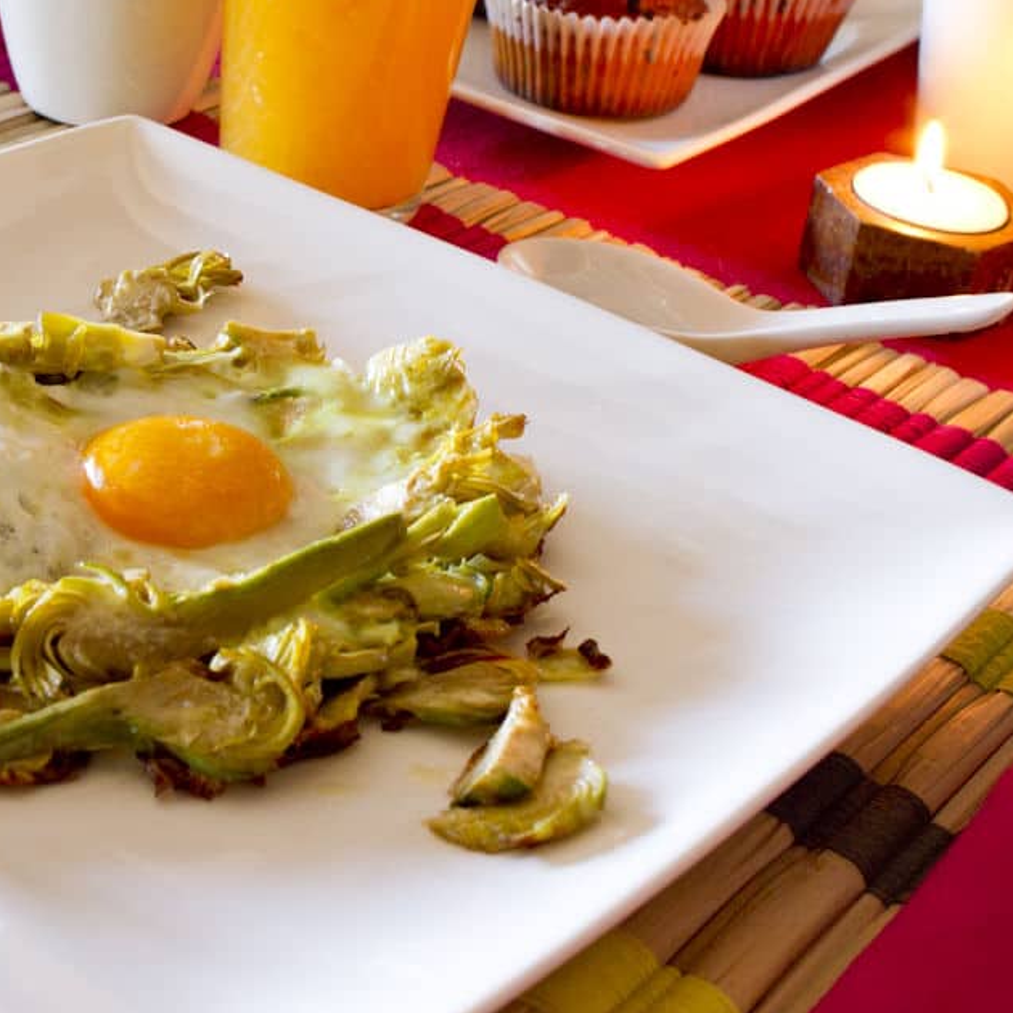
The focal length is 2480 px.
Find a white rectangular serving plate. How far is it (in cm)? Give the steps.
Pixel: (711, 94)
Endpoints: (463, 98), (917, 36)
Size in the image = sqrt((917 - 463)^2 + (98 - 36)^2) = 458 px
Real size ≈ 14.3 cm
Distance from the camera = focal length * real size / size in the image = 2480 * 14.3 / 458 = 77.4 cm
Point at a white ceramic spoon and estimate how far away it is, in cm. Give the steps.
Pixel: (725, 314)
Endpoints: (500, 261), (1005, 314)
Size in the image = sqrt((1005 - 500)^2 + (314 - 261)^2) = 508 px
Real size ≈ 13.2 cm
Distance from the camera = focal length * real size / size in the image = 2480 * 13.2 / 508 = 64.4 cm
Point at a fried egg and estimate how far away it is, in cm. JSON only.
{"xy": [155, 465], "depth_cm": 52.5}
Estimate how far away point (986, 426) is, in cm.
64.0
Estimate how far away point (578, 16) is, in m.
0.726
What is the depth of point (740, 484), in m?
0.557
